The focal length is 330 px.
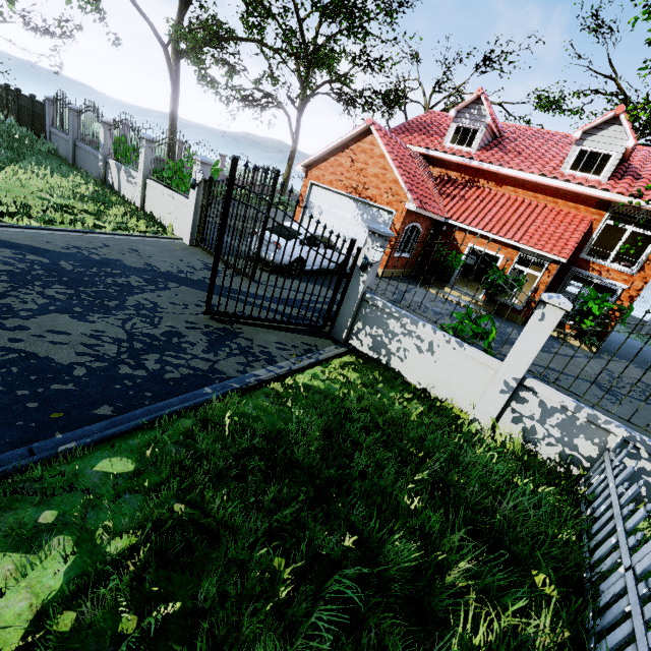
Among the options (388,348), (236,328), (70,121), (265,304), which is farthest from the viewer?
(70,121)

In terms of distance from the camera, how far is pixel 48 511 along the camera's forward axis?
8.76 ft

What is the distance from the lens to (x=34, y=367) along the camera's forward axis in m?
3.95

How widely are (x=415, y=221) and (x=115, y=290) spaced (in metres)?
12.7

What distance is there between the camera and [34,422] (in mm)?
3334

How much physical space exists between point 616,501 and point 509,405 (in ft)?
6.51

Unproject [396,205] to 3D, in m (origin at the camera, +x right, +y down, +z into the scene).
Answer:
(3.05, -5.15, 14.03)

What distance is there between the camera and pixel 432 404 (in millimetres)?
5859

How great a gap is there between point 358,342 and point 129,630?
18.8ft

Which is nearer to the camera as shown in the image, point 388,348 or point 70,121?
point 388,348

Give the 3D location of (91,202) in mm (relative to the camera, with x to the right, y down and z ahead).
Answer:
(-7558, -3951, 10492)

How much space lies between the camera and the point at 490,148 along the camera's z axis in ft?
58.0

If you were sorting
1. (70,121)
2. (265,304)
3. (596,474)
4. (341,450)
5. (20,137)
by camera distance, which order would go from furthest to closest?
(20,137)
(70,121)
(265,304)
(596,474)
(341,450)

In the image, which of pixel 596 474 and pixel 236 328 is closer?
pixel 596 474

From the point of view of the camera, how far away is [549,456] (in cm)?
536

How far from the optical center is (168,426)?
382 cm

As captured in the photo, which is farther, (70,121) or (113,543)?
(70,121)

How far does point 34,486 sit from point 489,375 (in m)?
6.17

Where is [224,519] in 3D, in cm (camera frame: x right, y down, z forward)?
(-93, 177, 298)

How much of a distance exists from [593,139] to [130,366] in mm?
19677

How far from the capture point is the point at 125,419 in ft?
12.2

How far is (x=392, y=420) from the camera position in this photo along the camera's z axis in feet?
17.6

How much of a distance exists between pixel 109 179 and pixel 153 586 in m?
15.2
